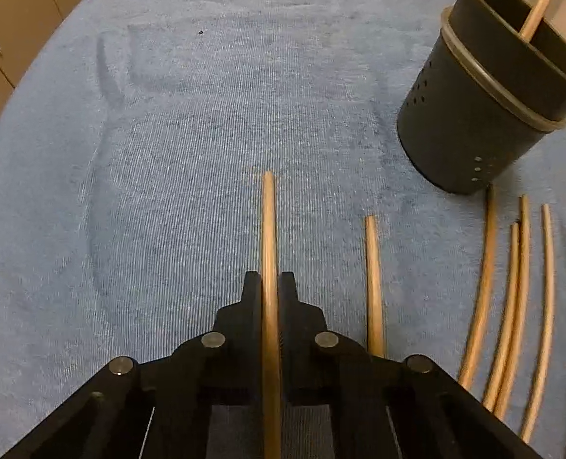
- Along the viewing direction, how far away is the point at (459, 226)?
- Maybe 15 cm.
- Tell me how far into the scene the point at (165, 416) sits, measured from the camera.
- It's 5 cm away.
- Nearer to camera: the point at (111, 151), or the point at (388, 347)?
- Looks like the point at (388, 347).
